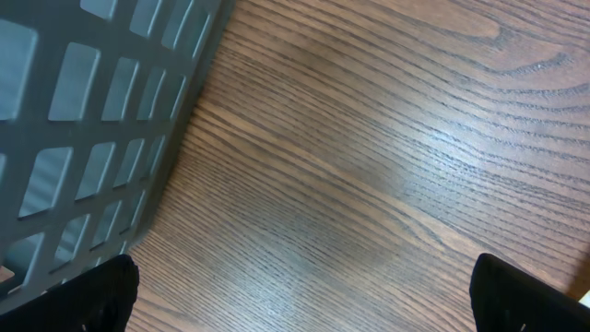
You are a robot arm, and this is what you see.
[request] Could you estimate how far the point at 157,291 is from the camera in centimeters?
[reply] 25 centimeters
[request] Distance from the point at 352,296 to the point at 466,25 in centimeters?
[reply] 20 centimeters
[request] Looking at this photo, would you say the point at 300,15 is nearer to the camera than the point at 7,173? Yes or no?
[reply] no
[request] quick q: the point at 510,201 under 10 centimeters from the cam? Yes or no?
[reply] no
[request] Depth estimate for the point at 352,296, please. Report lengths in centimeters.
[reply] 22 centimeters
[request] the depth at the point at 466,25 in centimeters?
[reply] 19 centimeters
